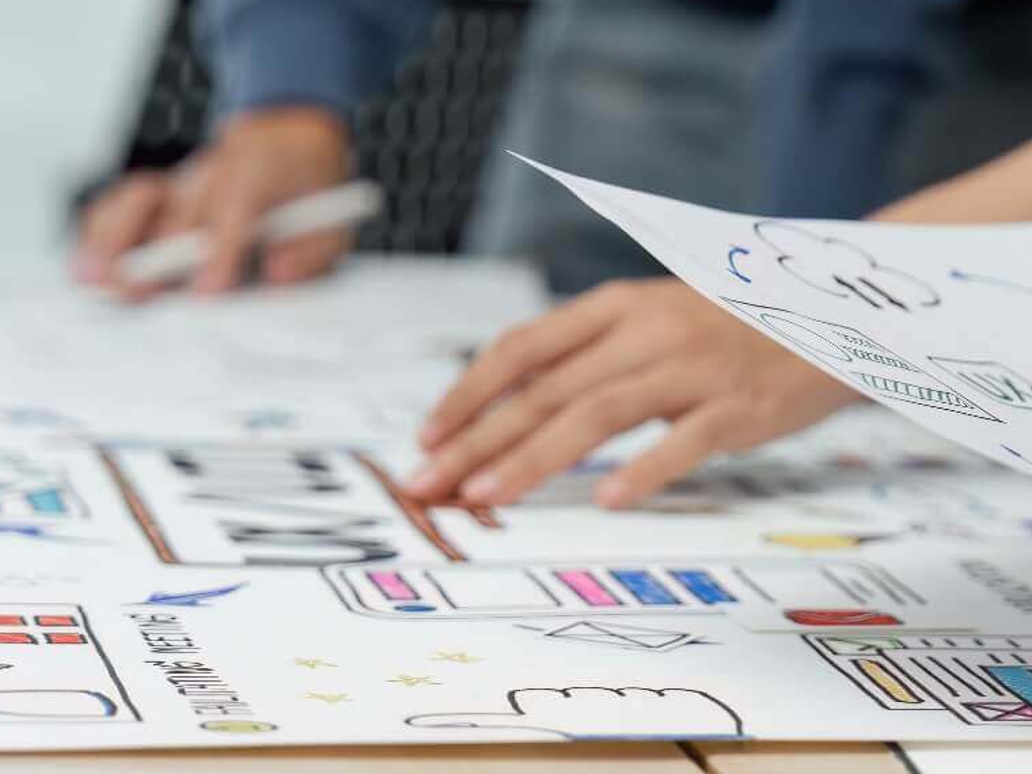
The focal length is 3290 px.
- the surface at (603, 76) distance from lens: 1.56 meters.
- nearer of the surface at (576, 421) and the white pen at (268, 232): The surface at (576, 421).
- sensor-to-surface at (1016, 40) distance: 1.50 meters.
